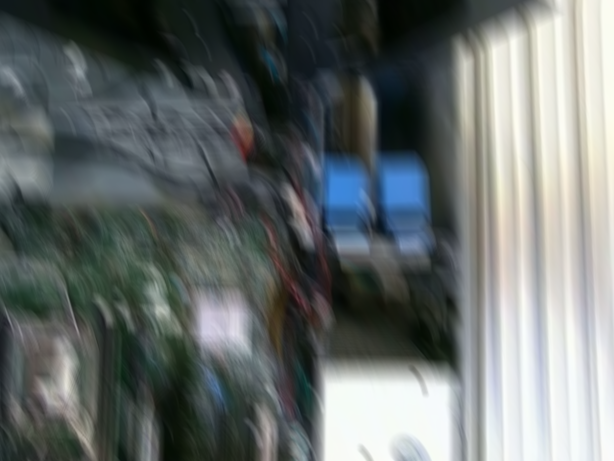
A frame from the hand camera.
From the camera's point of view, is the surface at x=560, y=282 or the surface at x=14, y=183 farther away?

surface at x=560, y=282

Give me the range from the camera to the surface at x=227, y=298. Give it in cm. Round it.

32

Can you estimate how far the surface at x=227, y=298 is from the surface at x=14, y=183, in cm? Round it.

17

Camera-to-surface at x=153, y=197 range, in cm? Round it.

35

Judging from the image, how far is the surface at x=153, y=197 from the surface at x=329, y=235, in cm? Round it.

22

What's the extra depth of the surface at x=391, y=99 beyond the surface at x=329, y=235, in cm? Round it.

9

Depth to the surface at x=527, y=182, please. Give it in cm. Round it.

33

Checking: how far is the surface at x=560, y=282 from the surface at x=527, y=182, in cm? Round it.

9

